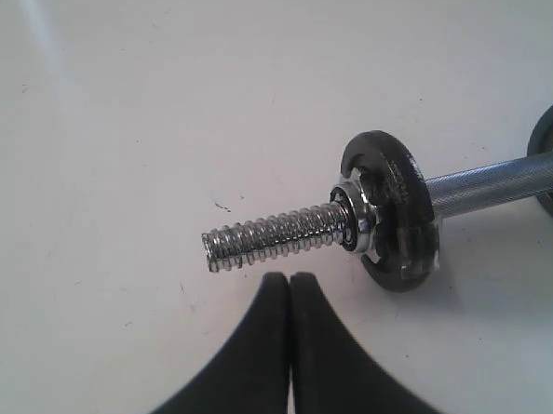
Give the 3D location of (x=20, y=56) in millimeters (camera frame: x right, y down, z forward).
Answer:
(-263, -155, 471)

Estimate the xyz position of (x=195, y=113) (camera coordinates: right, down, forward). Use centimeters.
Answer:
(-7.1, -8.1, 39.7)

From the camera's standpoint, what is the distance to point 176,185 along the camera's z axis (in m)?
0.33

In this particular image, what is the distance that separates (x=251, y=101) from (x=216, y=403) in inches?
14.42

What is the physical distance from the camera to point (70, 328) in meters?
0.25

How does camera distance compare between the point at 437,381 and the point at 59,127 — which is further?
the point at 59,127

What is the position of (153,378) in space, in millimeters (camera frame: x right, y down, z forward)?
(-60, 84, 232)

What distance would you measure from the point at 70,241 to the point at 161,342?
0.321 feet

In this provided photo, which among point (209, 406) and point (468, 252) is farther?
point (468, 252)

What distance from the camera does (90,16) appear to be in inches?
21.55

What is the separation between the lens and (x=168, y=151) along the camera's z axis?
1.176 ft

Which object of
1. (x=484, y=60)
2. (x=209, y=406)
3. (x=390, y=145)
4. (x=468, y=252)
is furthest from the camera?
(x=484, y=60)

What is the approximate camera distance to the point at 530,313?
0.26m

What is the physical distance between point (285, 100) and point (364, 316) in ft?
0.75

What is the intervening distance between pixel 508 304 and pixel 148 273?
0.21m

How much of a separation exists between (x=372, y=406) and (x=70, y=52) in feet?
1.67

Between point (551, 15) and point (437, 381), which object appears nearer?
point (437, 381)

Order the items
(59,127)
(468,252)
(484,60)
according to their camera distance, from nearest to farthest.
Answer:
(468,252)
(59,127)
(484,60)

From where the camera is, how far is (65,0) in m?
0.58

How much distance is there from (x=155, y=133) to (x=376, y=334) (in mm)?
237

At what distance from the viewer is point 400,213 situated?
0.695 feet

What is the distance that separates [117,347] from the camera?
9.53 inches

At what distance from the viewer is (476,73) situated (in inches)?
17.54
